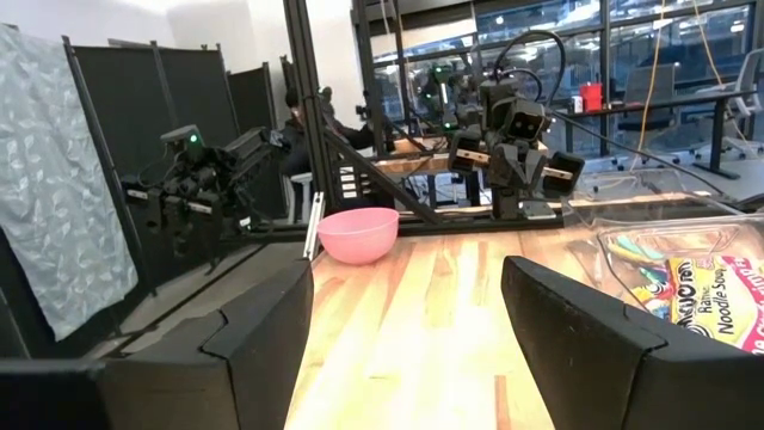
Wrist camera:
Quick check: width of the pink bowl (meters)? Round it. 0.13 metres
